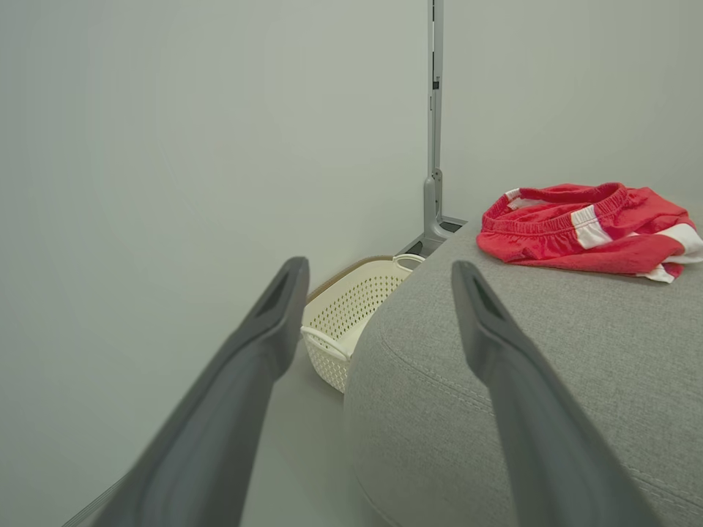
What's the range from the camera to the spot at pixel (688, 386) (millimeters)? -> 237 mm.
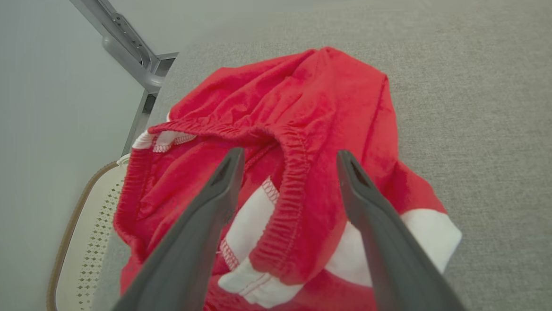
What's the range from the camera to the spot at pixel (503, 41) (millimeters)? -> 192 mm.
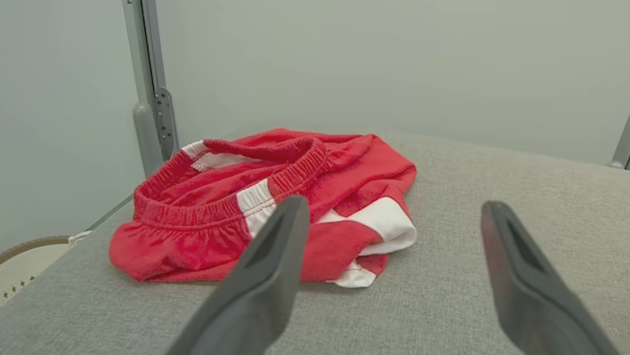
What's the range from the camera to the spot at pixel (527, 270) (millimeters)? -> 79 mm.
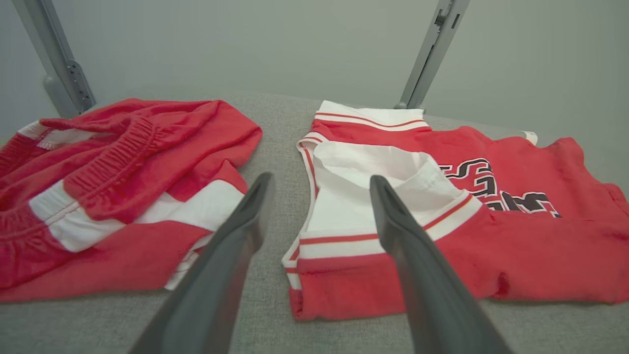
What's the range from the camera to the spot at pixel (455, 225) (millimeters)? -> 189 mm.
